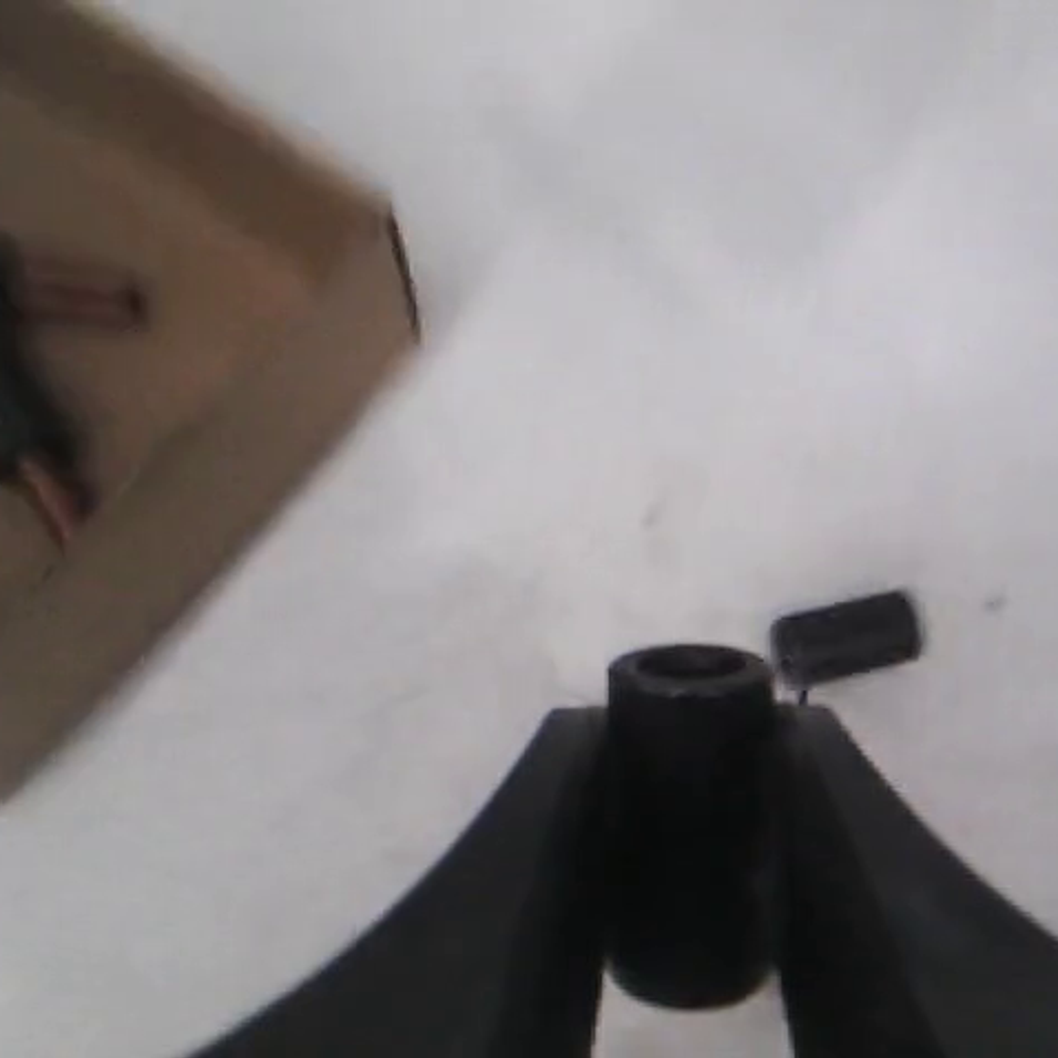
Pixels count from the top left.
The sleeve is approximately 1.6cm in width.
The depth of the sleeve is 10.5cm.
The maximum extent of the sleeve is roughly 3.5cm.
